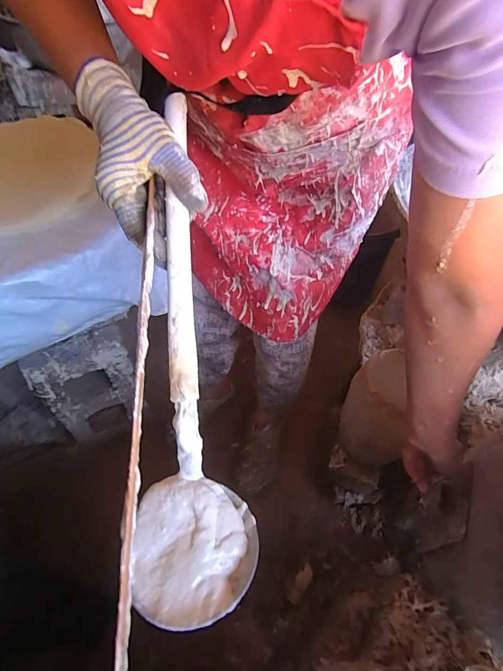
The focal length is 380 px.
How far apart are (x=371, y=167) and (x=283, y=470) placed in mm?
794

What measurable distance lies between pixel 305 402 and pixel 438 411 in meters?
0.674

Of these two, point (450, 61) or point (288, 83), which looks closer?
point (450, 61)

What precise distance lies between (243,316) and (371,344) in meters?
0.321

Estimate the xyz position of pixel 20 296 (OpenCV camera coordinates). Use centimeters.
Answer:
(-36.1, -6.0, 58.9)

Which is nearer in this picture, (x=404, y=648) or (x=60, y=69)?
(x=60, y=69)

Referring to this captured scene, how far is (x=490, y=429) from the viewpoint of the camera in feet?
2.383

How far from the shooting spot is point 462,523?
49.7cm

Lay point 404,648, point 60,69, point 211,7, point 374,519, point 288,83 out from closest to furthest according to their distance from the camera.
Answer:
point 211,7 → point 288,83 → point 60,69 → point 404,648 → point 374,519

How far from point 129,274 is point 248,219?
25.2cm

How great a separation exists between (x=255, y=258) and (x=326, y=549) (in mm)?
727

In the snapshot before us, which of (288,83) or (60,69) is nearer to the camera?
(288,83)

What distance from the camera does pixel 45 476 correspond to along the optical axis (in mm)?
974

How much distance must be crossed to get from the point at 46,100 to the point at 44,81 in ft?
0.218

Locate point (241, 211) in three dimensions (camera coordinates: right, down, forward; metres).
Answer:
(-0.015, -0.188, 0.570)

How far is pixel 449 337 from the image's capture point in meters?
0.336

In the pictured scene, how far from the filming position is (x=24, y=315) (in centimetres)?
60.9

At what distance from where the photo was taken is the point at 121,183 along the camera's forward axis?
30.0cm

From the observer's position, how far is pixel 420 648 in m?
0.507

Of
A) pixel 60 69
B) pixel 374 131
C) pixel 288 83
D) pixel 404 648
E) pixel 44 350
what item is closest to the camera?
pixel 288 83

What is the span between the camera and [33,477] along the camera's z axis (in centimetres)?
95.8

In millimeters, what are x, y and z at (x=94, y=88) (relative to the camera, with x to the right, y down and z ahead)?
(-132, -209, 320)

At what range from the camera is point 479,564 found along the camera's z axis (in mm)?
453
